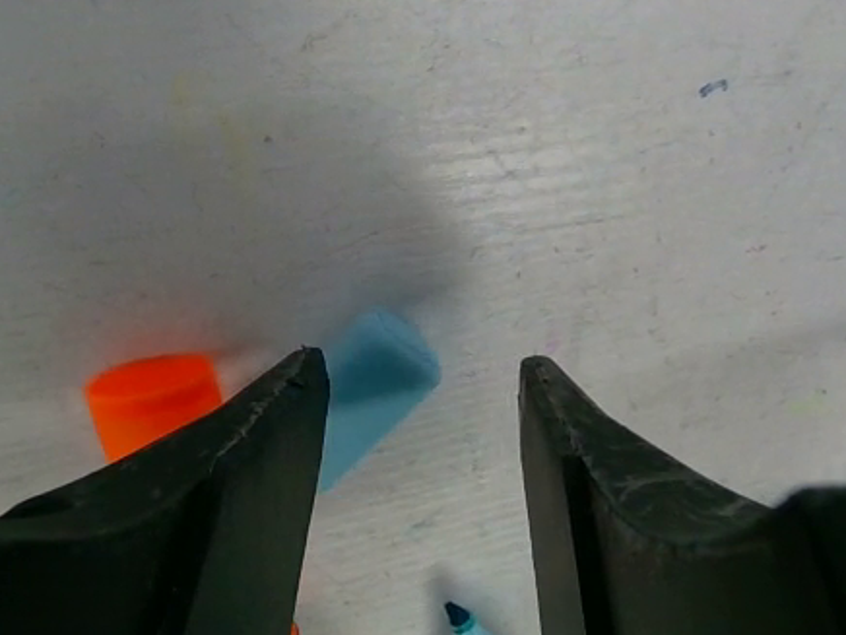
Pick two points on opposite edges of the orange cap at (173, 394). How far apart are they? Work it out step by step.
Real size: about 2.6 cm
Edge pixels: (93, 421), (217, 380)
Apparent size = sqrt((217 - 93)^2 + (421 - 380)^2) = 131 px
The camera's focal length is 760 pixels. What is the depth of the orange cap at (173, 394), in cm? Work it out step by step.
Distance = focal length * real size / apparent size = 760 * 2.6 / 131 = 15.1 cm
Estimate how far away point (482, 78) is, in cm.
15.4
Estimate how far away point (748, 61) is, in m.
0.166
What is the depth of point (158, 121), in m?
0.142
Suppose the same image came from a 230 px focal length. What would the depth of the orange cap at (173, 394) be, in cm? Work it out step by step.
Distance = focal length * real size / apparent size = 230 * 2.6 / 131 = 4.6 cm
